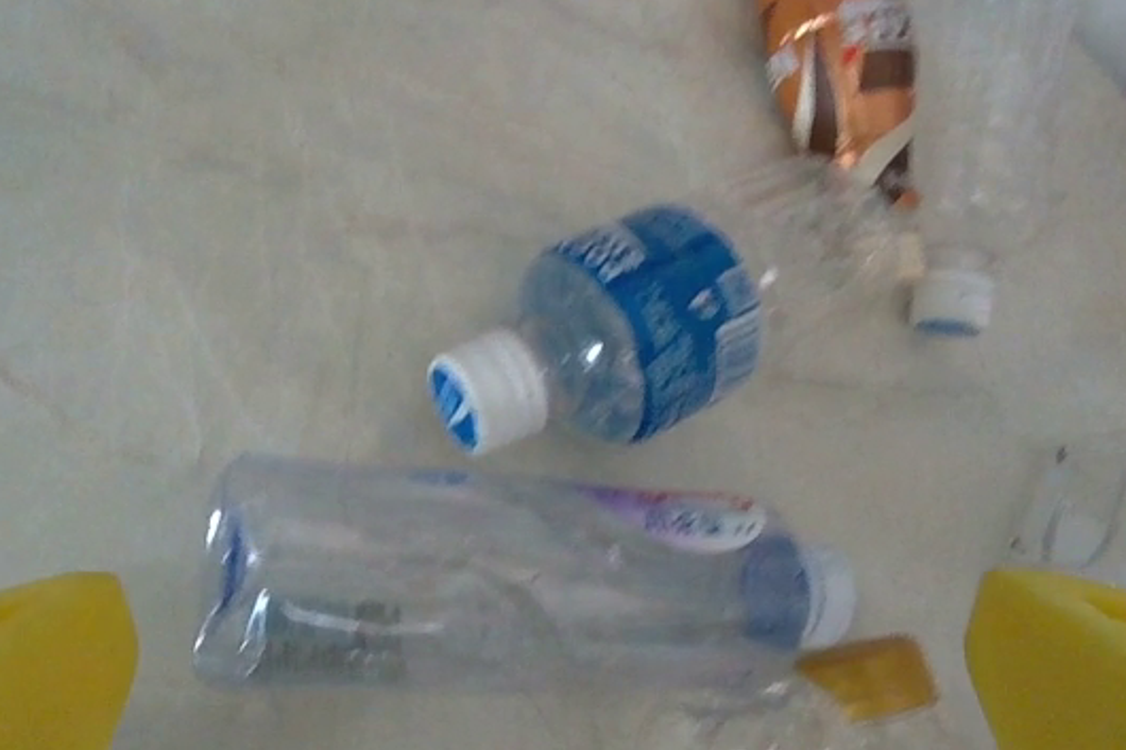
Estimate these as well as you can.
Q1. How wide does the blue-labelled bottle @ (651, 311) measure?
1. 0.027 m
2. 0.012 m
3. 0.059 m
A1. 3

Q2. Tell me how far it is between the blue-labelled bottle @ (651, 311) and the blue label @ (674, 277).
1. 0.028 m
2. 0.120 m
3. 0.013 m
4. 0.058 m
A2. 3

